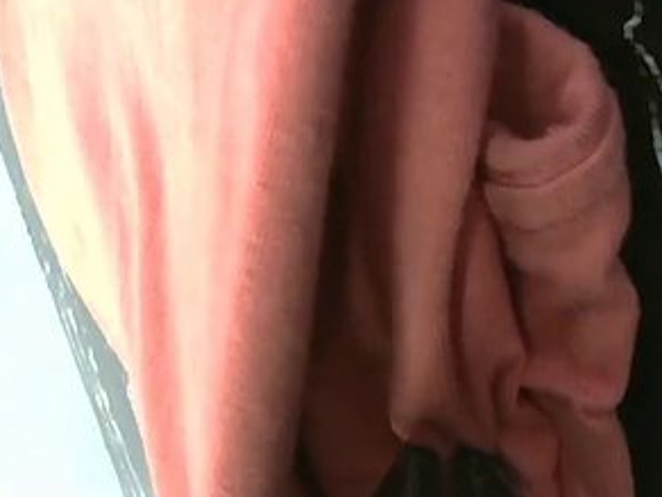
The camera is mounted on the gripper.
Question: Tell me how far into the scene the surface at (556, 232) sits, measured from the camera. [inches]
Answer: About 4.1 in.

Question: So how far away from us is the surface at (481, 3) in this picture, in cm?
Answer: 10.2 cm, roughly.

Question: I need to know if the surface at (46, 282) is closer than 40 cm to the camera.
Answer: no

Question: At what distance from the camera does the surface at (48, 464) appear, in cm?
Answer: Looks like 83.1 cm.

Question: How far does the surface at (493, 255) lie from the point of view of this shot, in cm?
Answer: About 11.1 cm.

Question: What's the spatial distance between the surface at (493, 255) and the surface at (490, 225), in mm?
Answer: It comes to 4 mm.

